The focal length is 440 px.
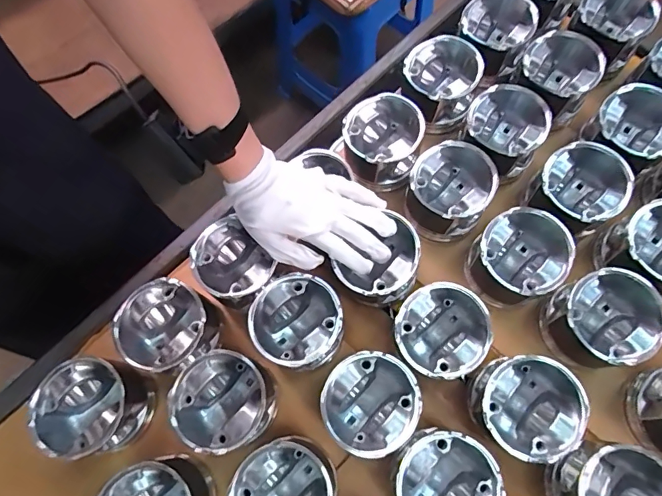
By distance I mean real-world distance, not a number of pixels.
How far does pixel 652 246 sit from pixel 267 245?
1.412ft

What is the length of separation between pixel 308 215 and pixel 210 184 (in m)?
0.98

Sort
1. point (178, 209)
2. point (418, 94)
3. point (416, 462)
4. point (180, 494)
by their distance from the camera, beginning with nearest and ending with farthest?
1. point (416, 462)
2. point (180, 494)
3. point (418, 94)
4. point (178, 209)

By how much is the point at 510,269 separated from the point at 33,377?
22.28 inches

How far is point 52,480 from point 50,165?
0.34 metres

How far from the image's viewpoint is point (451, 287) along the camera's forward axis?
0.45 meters

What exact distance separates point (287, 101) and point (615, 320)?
3.749ft

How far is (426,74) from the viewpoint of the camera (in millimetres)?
575

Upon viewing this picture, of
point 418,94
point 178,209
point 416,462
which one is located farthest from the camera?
point 178,209

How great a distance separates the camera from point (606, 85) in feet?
1.99

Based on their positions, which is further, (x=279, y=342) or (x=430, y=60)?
(x=430, y=60)

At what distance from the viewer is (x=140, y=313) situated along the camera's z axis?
0.47 metres

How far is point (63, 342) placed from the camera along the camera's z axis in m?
0.53

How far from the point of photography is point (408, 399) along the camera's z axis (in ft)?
1.42

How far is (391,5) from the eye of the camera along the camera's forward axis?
0.96 meters

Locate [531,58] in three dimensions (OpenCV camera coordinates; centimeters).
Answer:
(25.0, -23.7, 54.9)

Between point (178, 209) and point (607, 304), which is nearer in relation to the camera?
point (607, 304)

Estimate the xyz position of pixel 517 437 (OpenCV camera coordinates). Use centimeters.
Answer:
(18.6, 18.8, 43.9)

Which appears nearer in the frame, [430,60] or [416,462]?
[416,462]

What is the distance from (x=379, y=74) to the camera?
0.64m

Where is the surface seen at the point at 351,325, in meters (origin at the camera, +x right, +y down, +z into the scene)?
(0.025, 0.092, 0.527)

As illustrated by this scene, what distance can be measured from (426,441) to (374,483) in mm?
104

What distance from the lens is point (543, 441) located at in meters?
0.41
